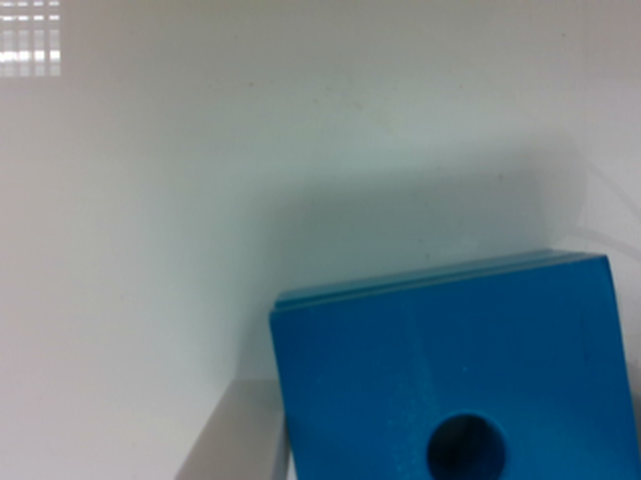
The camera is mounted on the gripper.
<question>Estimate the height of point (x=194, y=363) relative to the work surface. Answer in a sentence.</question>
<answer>Its height is 0.0 centimeters.</answer>
